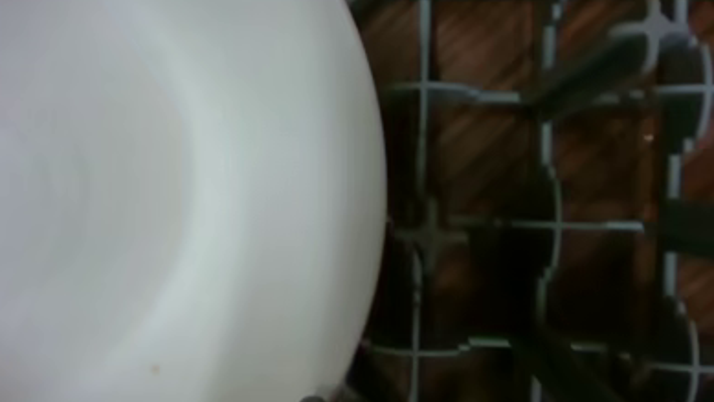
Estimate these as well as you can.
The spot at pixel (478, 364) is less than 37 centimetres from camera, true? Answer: Yes.
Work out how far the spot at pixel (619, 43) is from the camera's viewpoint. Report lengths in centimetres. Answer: The depth is 11.1 centimetres.
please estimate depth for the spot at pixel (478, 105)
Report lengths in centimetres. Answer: Its depth is about 19.1 centimetres.
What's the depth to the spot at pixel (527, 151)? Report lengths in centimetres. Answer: The camera is 19.3 centimetres from the spot at pixel (527, 151).
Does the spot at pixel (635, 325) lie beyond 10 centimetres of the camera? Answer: Yes.
